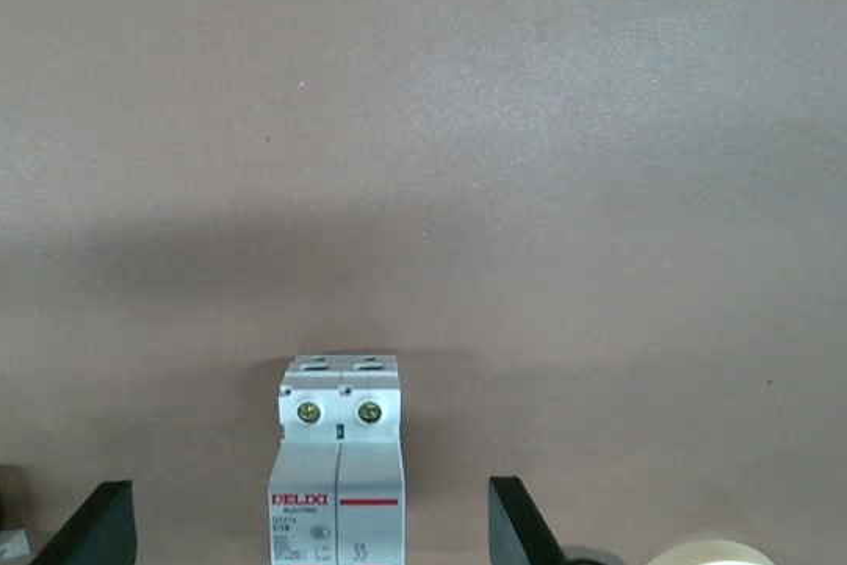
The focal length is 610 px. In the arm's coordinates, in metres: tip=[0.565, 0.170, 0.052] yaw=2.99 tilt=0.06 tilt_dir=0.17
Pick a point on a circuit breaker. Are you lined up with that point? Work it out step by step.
Circuit breaker: at (335, 487)
Spot straight below the gripper: (311, 490)
Gap right in the picture: about 0.007 m
Gap up in the picture: about 0.002 m
Picture right, in the arm's axes = (cos(yaw), sin(yaw)) = (cos(2.99), sin(2.99)) = (-0.989, 0.151)
Picture up, in the arm's axes = (-sin(yaw), cos(yaw)) = (-0.151, -0.989)
Move = gap right * picture right + gap up * picture up = 0.007 * (-0.989, 0.151) + 0.002 * (-0.151, -0.989) = (-0.007, -0.001) m
Target = tip + move = (0.565, 0.170) + (-0.007, -0.001) = (0.558, 0.169) m
Length of the move = sqrt((-0.007)^2 + (-0.001)^2) = 0.007 m
Lined up (within 0.02 m)? 0.007 < 0.02, so yes
